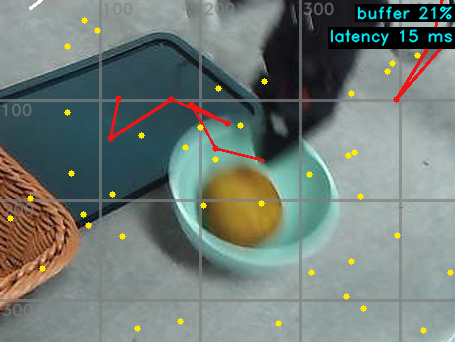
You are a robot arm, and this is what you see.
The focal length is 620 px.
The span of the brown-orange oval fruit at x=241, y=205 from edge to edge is 6.1cm.
